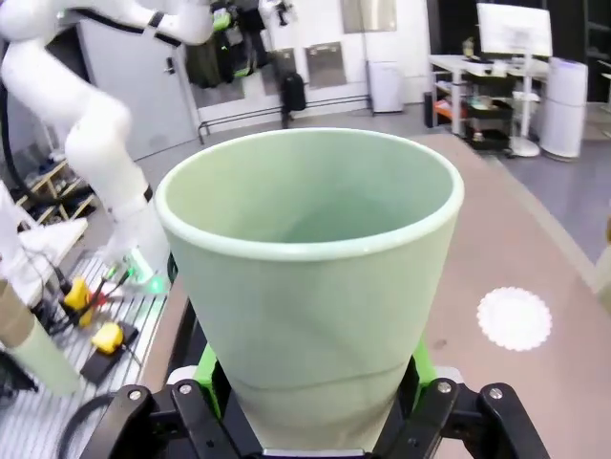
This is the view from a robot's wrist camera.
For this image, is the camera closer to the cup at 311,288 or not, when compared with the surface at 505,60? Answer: yep
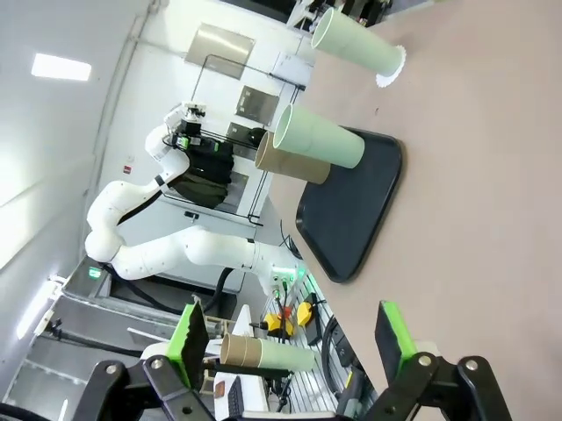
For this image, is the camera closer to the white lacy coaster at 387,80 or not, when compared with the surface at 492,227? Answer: nope
